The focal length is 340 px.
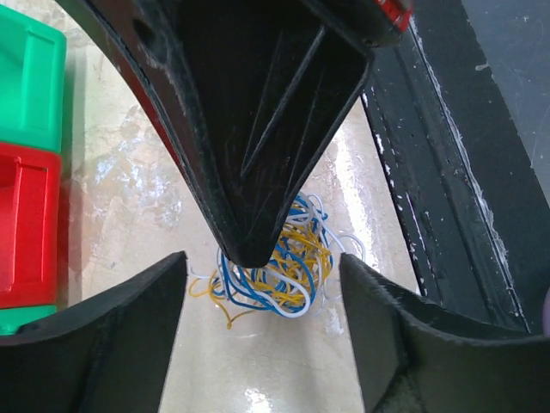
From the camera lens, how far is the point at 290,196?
116 millimetres

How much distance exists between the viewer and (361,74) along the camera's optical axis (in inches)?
3.94

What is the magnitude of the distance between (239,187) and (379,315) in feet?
0.18

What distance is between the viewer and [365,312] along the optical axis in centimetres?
10.9

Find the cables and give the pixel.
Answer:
(288, 275)

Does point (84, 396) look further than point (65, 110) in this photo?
No

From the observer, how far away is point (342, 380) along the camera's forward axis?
0.24 m

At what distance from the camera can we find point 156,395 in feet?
0.37

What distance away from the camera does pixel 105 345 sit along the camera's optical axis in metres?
0.08

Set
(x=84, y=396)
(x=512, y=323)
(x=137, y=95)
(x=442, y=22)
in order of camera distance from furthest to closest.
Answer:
(x=442, y=22)
(x=512, y=323)
(x=137, y=95)
(x=84, y=396)

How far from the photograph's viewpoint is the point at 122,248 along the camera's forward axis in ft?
0.92

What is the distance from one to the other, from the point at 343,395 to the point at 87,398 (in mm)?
210

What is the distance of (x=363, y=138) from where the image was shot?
0.944ft

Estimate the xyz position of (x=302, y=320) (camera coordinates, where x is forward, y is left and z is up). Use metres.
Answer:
(0.255, -0.016, -0.085)

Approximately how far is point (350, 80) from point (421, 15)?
0.27 metres

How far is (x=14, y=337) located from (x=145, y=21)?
0.218 ft

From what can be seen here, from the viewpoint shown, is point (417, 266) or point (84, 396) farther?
point (417, 266)

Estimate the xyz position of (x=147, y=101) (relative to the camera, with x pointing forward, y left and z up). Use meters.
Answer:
(0.092, 0.037, 0.030)
